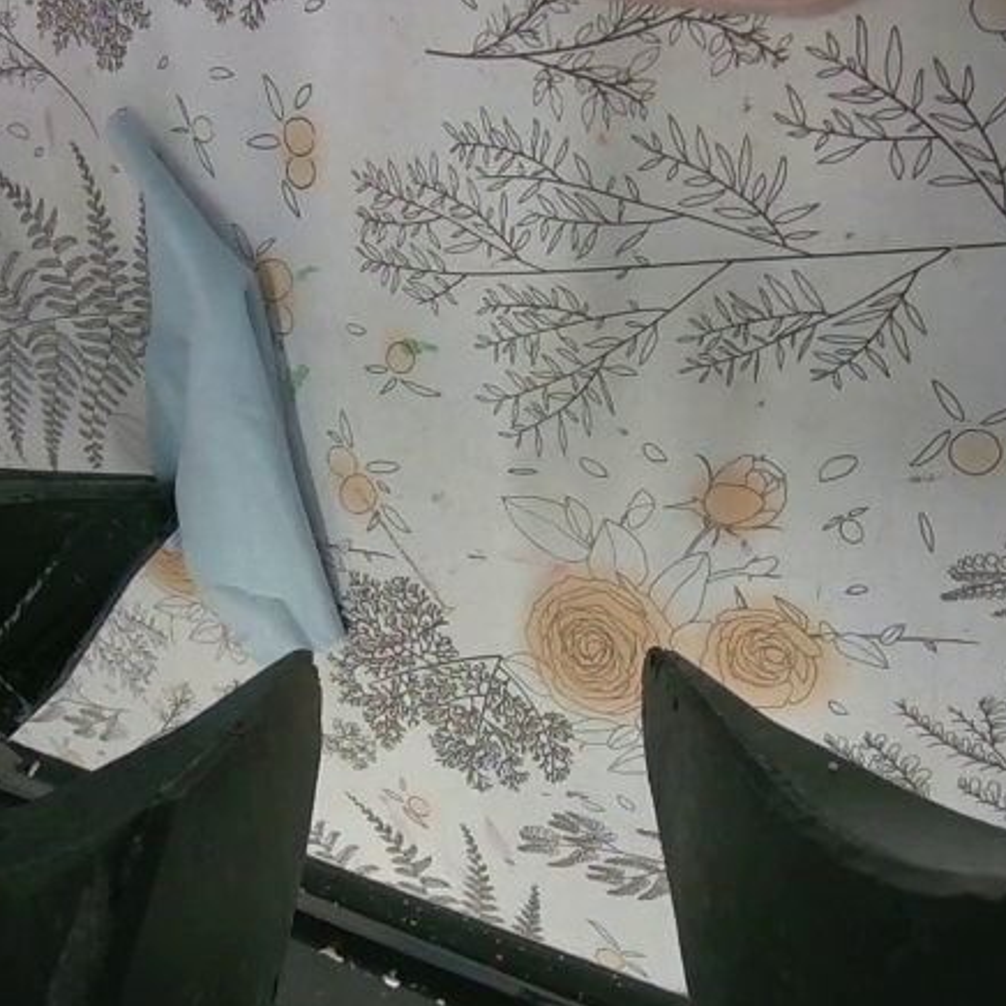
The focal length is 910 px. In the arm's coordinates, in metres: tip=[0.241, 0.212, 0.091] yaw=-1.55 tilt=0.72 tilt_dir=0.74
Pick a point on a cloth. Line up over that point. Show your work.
Cloth: at (224, 434)
Spot straight below the gripper: (649, 538)
Gap right in the picture ≈ -0.123 m
Gap up in the picture ≈ 0.016 m
Picture right, in the arm's axes = (cos(yaw), sin(yaw)) = (cos(-1.55), sin(-1.55)) = (0.021, -1.000)
Picture up, in the arm's axes = (-sin(yaw), cos(yaw)) = (1.000, 0.021)
Move = gap right · picture right + gap up · picture up = -0.123 · (0.021, -1.000) + 0.016 · (1.000, 0.021) = (0.013, 0.123) m
Goal = tip + move = (0.241, 0.212) + (0.013, 0.123) = (0.254, 0.335) m
Length of the move = √(0.013² + 0.123²) = 0.124 m
Lined up already (within 0.02 m)? 0.124 ≥ 0.02, so no
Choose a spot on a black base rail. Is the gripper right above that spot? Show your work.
Black base rail: at (478, 977)
Spot straight below the gripper: (649, 538)
Gap right in the picture ≈ -0.056 m
Gap up in the picture ≈ -0.169 m
Picture right, in the arm's axes = (cos(yaw), sin(yaw)) = (cos(-1.55), sin(-1.55)) = (0.021, -1.000)
Picture up, in the arm's axes = (-sin(yaw), cos(yaw)) = (1.000, 0.021)
Move = gap right · picture right + gap up · picture up = -0.056 · (0.021, -1.000) + (-0.169) · (1.000, 0.021) = (-0.170, 0.052) m
Goal = tip + move = (0.241, 0.212) + (-0.170, 0.052) = (0.071, 0.264) m
Length of the move = √((-0.170)² + 0.052²) = 0.178 m
Lined up (within 0.02 m)? 0.178 ≥ 0.02, so no
